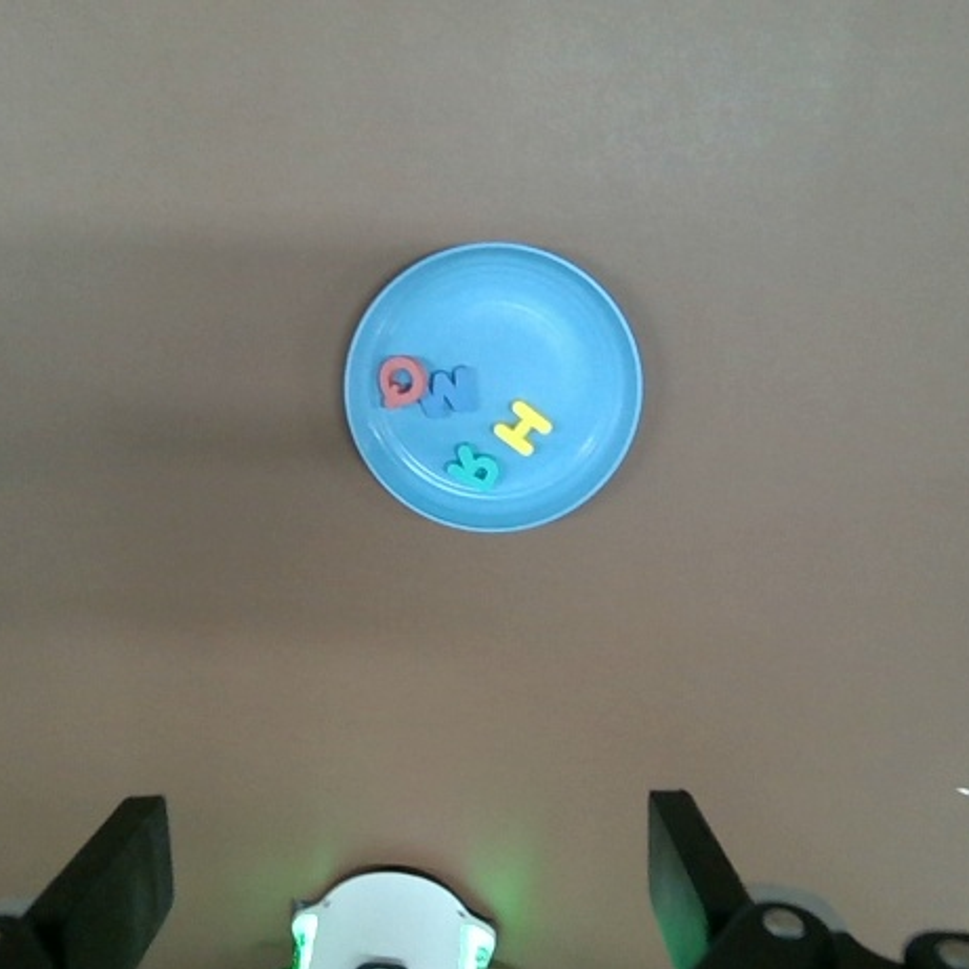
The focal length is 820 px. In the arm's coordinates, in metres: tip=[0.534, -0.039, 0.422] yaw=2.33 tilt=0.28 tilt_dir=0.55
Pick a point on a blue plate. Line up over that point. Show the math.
Blue plate: at (495, 373)
Spot straight below the gripper: (478, 361)
Gap right in the picture ≈ 0.011 m
Gap up in the picture ≈ -0.007 m
Picture right, in the arm's axes = (cos(yaw), sin(yaw)) = (cos(2.33), sin(2.33)) = (-0.688, 0.725)
Picture up, in the arm's axes = (-sin(yaw), cos(yaw)) = (-0.725, -0.688)
Move = gap right × picture right + gap up × picture up = 0.011 × (-0.688, 0.725) + (-0.007) × (-0.725, -0.688) = (-0.002, 0.013) m
Target = tip + move = (0.534, -0.039) + (-0.002, 0.013) = (0.532, -0.026) m
Length of the move = √((-0.002)² + 0.013²) = 0.013 m
Lined up to begin with (within 0.02 m)? 0.013 < 0.02, so yes
